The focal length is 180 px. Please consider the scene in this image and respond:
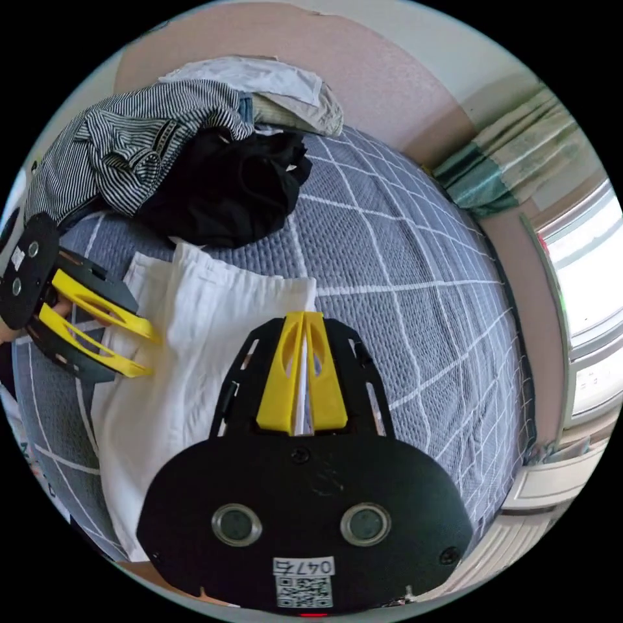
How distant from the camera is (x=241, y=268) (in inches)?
9.19

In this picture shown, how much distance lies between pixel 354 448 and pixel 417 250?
1.730ft

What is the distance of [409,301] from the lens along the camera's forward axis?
1.176ft

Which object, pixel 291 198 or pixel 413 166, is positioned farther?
pixel 413 166

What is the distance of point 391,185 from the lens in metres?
0.53

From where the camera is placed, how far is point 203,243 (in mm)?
208

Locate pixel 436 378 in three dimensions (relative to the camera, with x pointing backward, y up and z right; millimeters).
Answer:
(-336, -139, 270)

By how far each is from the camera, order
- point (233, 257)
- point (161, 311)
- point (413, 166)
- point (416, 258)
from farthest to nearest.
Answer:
1. point (413, 166)
2. point (416, 258)
3. point (233, 257)
4. point (161, 311)

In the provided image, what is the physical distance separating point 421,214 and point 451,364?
52.8 centimetres

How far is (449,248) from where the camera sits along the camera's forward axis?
1.845 feet

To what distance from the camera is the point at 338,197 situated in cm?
37.1

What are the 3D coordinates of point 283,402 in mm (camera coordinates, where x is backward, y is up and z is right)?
(-66, -33, -12)

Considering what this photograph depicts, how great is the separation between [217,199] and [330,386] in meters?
0.25

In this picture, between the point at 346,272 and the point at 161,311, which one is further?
the point at 346,272

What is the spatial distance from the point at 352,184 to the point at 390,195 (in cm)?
16.7

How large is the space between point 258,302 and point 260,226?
10.6 centimetres

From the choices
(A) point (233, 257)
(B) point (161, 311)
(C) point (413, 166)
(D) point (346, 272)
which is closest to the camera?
(B) point (161, 311)

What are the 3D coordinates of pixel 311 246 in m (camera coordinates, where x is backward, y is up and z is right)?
(-0.292, 0.114, -0.004)

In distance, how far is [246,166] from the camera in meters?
0.18

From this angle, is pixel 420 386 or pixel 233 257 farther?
pixel 420 386

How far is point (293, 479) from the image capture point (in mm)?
38

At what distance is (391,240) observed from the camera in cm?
40.0

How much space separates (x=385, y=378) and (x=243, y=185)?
0.34 m
